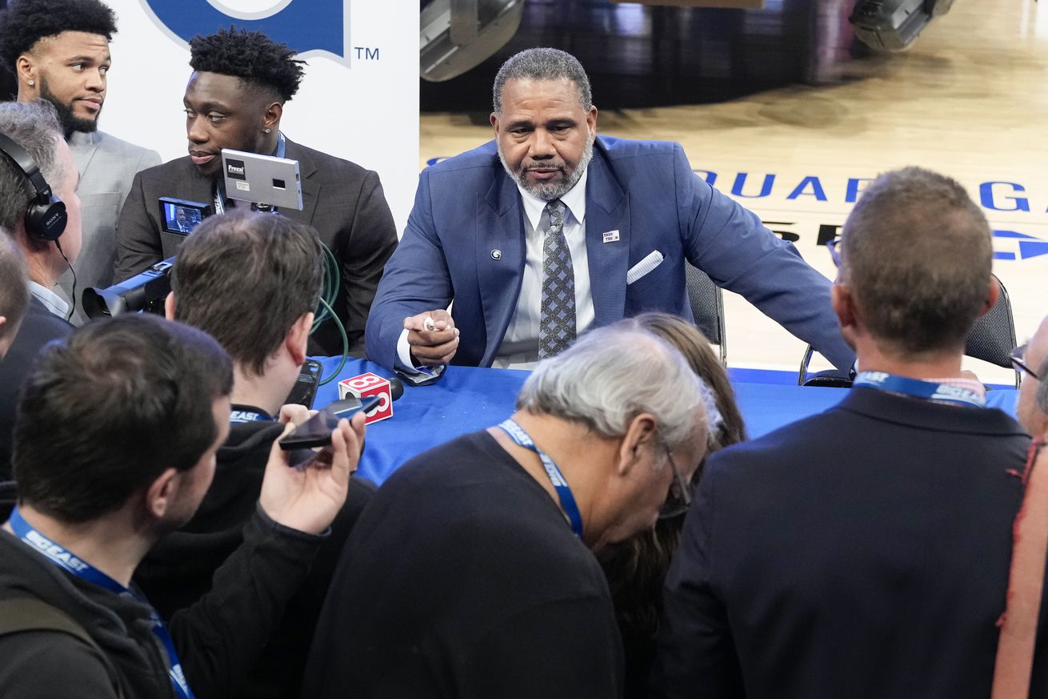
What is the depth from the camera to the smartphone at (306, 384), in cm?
255.0
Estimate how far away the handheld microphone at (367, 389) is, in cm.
278.3
